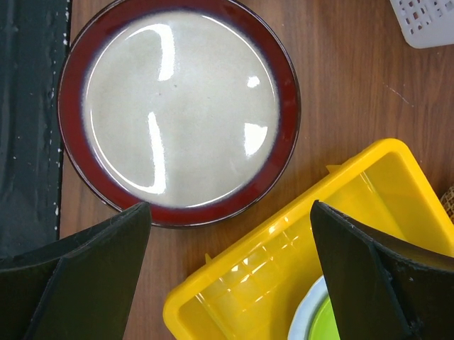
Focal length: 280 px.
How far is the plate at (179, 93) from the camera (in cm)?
23.2
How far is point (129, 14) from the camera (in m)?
0.227
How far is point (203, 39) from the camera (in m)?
0.245
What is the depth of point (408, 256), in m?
0.075
